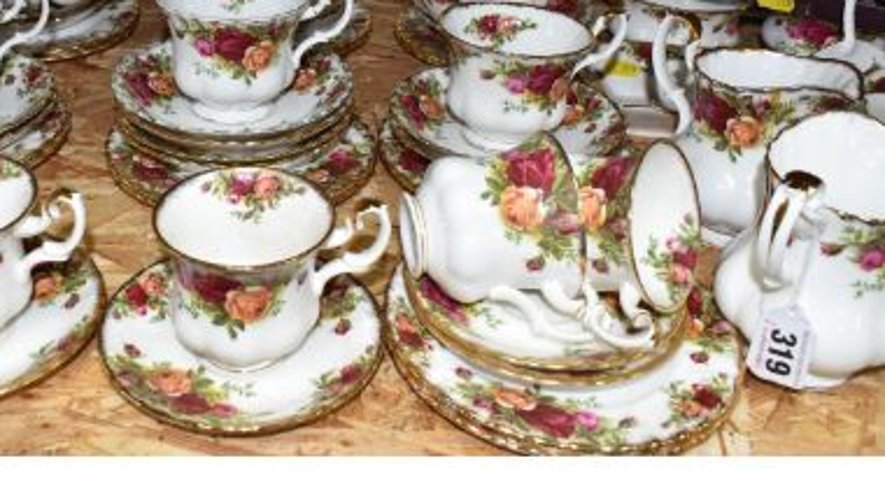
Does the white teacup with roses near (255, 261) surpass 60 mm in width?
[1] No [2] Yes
[2]
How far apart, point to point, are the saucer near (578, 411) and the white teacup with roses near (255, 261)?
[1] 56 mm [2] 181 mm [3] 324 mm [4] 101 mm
[2]
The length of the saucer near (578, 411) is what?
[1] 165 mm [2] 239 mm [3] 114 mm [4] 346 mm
[1]
